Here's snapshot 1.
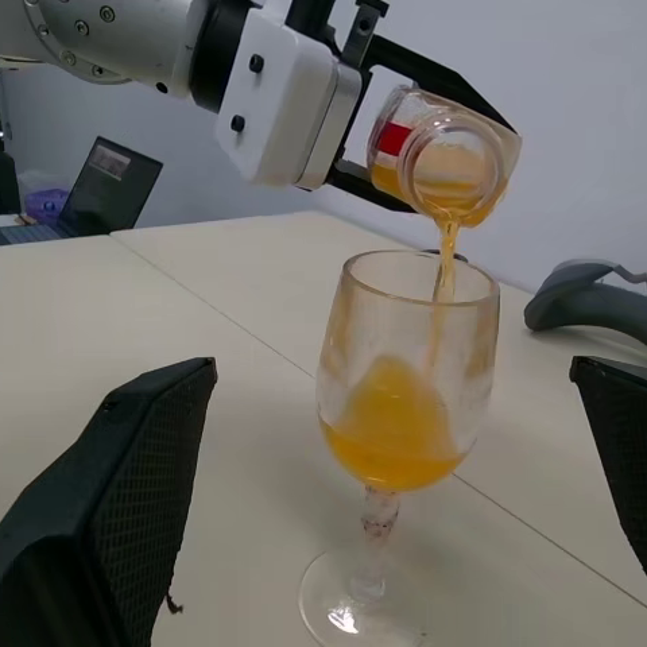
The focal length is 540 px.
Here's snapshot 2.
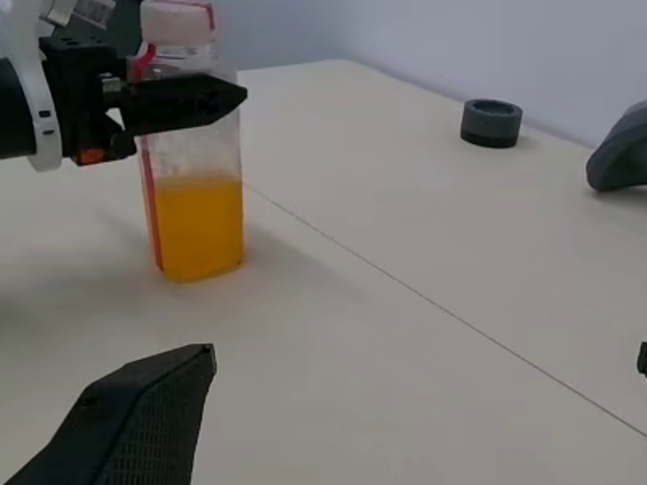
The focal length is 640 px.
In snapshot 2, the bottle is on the left.
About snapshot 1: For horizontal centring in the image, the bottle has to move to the left.
